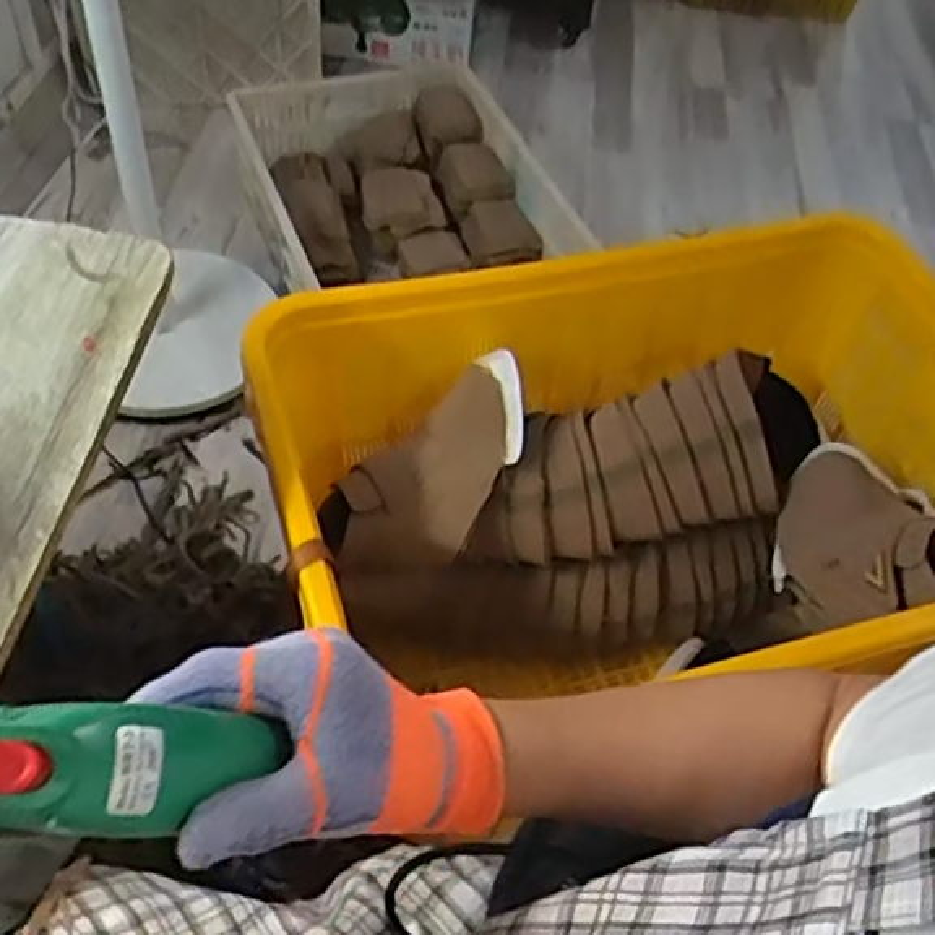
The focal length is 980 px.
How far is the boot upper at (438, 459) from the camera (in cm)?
100.5
